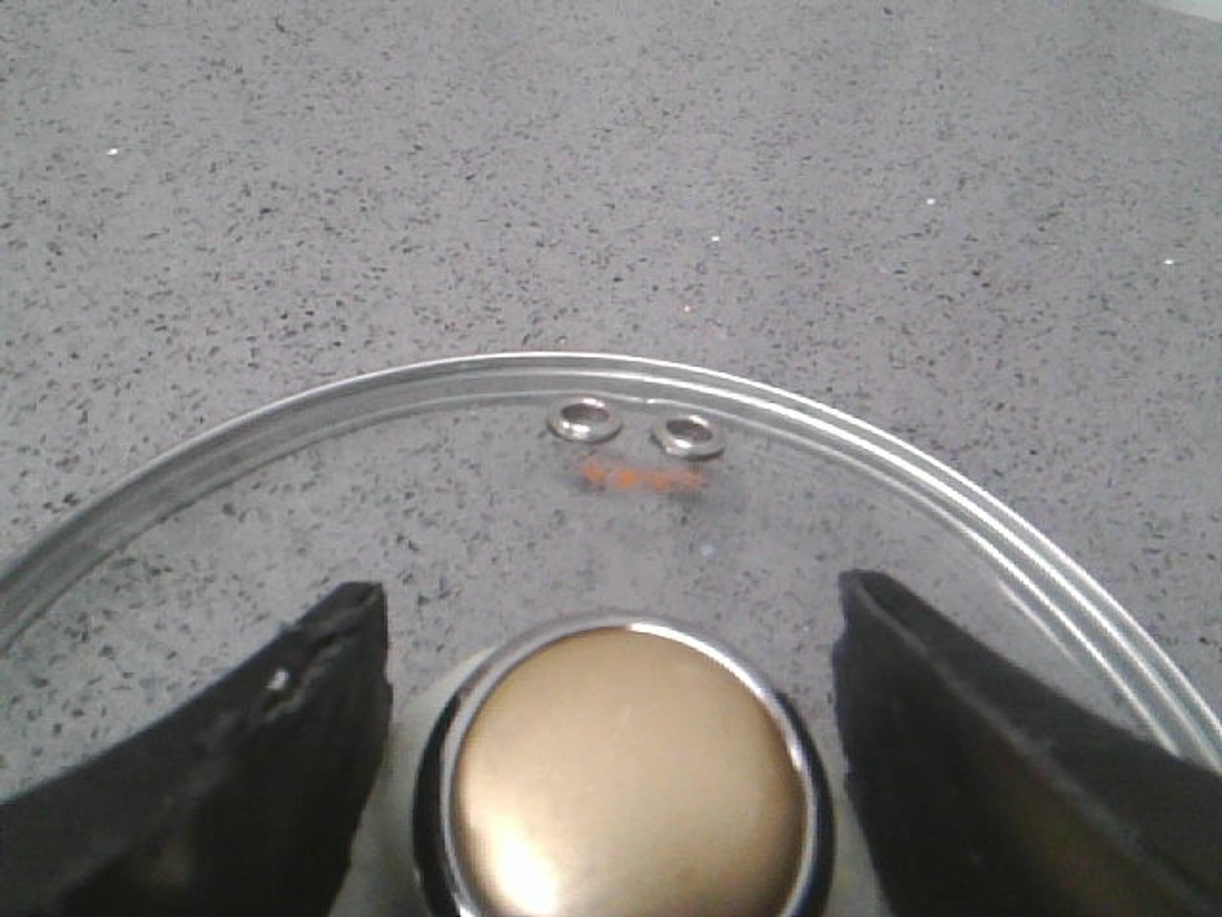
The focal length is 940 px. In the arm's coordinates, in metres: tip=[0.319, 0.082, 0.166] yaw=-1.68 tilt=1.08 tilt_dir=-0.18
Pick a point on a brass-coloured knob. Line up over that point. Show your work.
Brass-coloured knob: at (632, 782)
Where the gripper would land: (609, 688)
Gap right in the image ~ 0.002 m
Gap up in the image ~ -0.012 m
Image right, in the arm's axes = (cos(yaw), sin(yaw)) = (cos(-1.68), sin(-1.68)) = (-0.109, -0.994)
Image up, in the arm's axes = (-sin(yaw), cos(yaw)) = (0.994, -0.109)
Move = gap right * image right + gap up * image up = 0.002 * (-0.109, -0.994) + (-0.012) * (0.994, -0.109) = (-0.012, -0.001) m
Goal = tip + move = (0.319, 0.082) + (-0.012, -0.001) = (0.307, 0.081) m
Distance to move = sqrt((-0.012)**2 + (-0.001)**2) = 0.012 m
Lined up before moving (within 0.02 m)? 0.012 < 0.02, so yes
